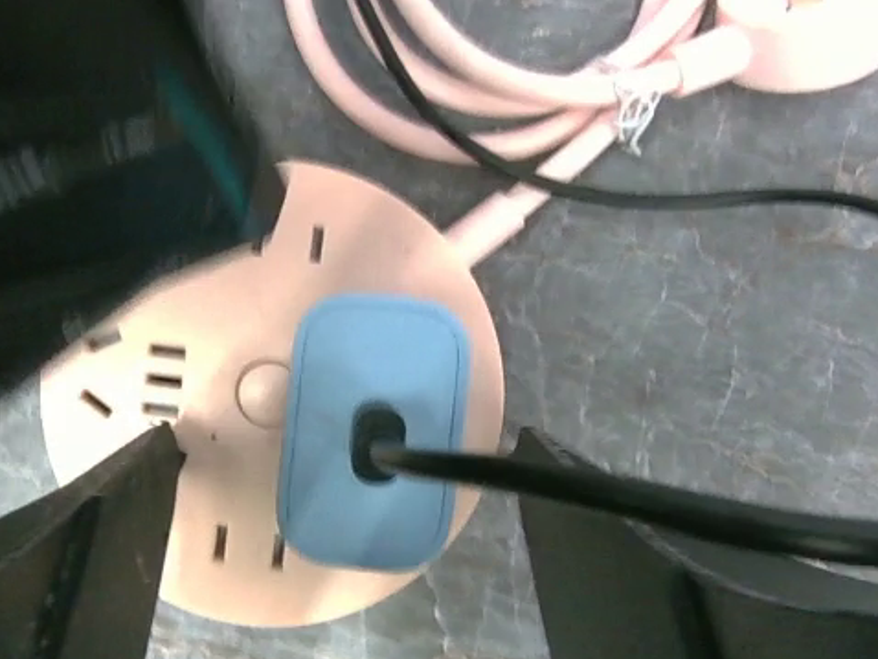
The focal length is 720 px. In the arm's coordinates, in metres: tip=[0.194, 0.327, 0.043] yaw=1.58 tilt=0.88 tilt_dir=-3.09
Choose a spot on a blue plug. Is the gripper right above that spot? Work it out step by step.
Blue plug: at (382, 362)
Spot straight below the gripper: (347, 446)
Gap right in the image ≈ 0.008 m
Gap up in the image ≈ 0.017 m
Image right, in the arm's axes = (cos(yaw), sin(yaw)) = (cos(1.58), sin(1.58)) = (-0.009, 1.000)
Image up, in the arm's axes = (-sin(yaw), cos(yaw)) = (-1.000, -0.009)
Move = gap right × image right + gap up × image up = 0.008 × (-0.009, 1.000) + 0.017 × (-1.000, -0.009) = (-0.017, 0.008) m
Target = tip + move = (0.194, 0.327) + (-0.017, 0.008) = (0.177, 0.335) m
Distance to move = √((-0.017)² + 0.008²) = 0.019 m
Lined up (within 0.02 m)? 0.019 < 0.02, so yes
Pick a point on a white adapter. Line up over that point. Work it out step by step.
White adapter: at (820, 6)
Spot straight below the gripper: (347, 446)
Gap right in the image ≈ 0.100 m
Gap up in the image ≈ 0.091 m
Image right, in the arm's axes = (cos(yaw), sin(yaw)) = (cos(1.58), sin(1.58)) = (-0.009, 1.000)
Image up, in the arm's axes = (-sin(yaw), cos(yaw)) = (-1.000, -0.009)
Move = gap right × image right + gap up × image up = 0.100 × (-0.009, 1.000) + 0.091 × (-1.000, -0.009) = (-0.092, 0.099) m
Target = tip + move = (0.194, 0.327) + (-0.092, 0.099) = (0.102, 0.426) m
Distance to move = √((-0.092)² + 0.099²) = 0.135 m
Lined up to begin with (within 0.02 m)? 0.135 ≥ 0.02, so no
